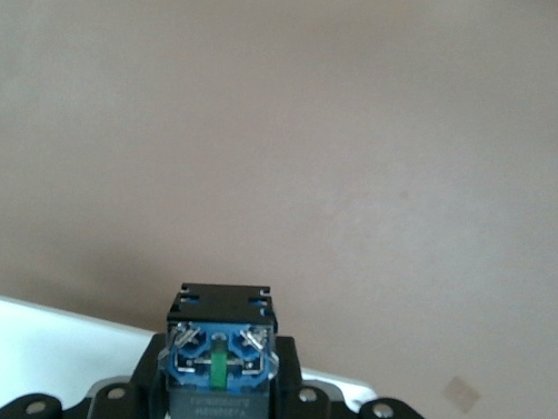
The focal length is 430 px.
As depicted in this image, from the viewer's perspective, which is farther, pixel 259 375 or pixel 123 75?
pixel 123 75

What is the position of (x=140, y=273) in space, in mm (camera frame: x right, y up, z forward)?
(-146, -68, 446)

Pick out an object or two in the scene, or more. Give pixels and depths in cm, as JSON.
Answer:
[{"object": "yellow button", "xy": [220, 361], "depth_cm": 13.0}]

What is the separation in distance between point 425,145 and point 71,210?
1.244 feet

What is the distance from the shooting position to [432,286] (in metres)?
0.43

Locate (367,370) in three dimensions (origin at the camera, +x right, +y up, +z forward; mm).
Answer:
(86, -159, 430)

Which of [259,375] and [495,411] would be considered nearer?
[259,375]

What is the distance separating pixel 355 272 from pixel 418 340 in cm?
8.9

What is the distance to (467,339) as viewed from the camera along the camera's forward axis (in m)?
0.43

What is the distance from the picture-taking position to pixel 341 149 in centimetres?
44.7

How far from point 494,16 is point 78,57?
44.8 cm

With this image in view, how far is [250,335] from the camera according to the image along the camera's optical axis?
0.13 meters

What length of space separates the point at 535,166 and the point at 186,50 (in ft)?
1.24

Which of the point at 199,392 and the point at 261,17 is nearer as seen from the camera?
the point at 199,392

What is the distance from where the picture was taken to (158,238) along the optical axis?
1.470 ft

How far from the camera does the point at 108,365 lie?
0.23 meters

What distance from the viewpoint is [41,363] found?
237mm

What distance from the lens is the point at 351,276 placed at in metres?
0.44
